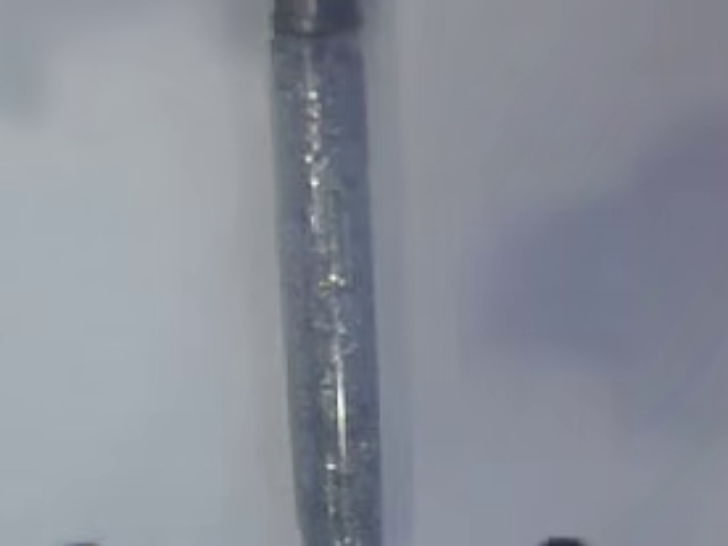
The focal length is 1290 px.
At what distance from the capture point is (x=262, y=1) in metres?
0.201

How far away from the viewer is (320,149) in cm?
19.9

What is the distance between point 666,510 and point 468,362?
47mm

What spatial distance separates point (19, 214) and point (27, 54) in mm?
26

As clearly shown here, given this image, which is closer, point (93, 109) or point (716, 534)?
point (93, 109)

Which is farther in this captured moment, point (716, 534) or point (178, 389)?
point (716, 534)

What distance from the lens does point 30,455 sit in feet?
0.713

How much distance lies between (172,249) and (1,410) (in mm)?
40

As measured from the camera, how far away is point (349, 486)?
0.700 ft

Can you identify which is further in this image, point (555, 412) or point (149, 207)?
point (555, 412)

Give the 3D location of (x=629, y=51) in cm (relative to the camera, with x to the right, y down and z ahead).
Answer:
(4.2, -3.5, 21.2)

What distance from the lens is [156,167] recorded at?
0.677 ft

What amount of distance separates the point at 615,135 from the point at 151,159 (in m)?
0.076

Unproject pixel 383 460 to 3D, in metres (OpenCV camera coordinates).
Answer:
(0.003, 0.033, 0.226)

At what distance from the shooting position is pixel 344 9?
0.639 feet

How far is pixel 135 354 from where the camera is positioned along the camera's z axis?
21.5cm

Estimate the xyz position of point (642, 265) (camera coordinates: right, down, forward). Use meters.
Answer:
(0.047, -0.001, 0.222)

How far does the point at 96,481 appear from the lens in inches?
8.67

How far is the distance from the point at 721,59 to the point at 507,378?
0.063 metres

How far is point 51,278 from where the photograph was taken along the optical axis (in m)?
0.209

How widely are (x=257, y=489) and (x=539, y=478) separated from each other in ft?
0.164
